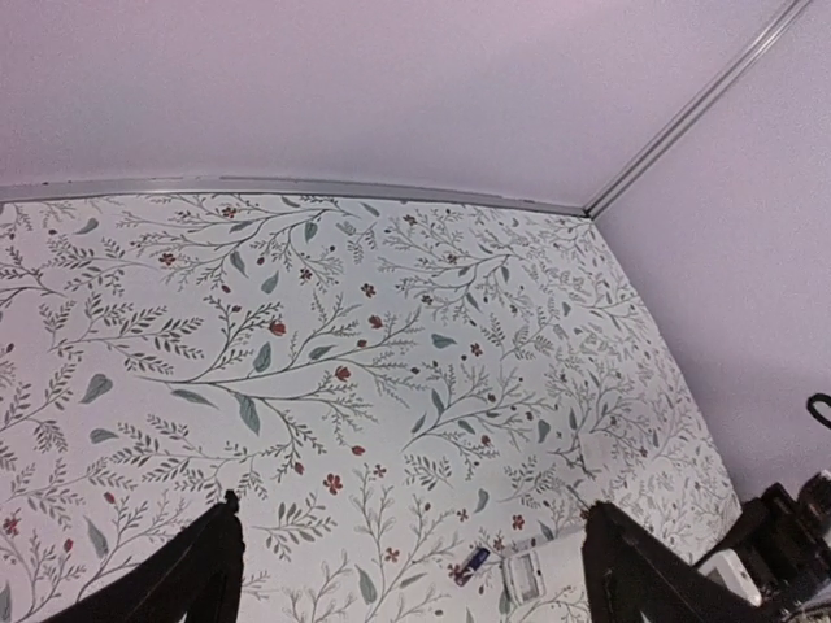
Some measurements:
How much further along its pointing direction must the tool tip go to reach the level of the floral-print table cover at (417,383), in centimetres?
30.3

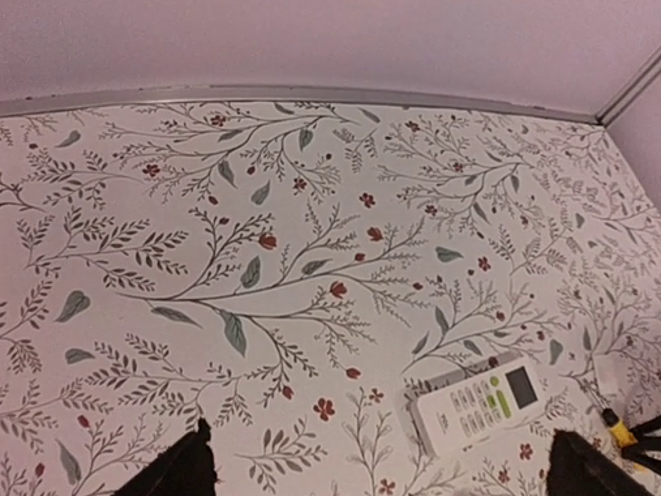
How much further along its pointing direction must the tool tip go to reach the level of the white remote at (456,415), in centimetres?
18.5

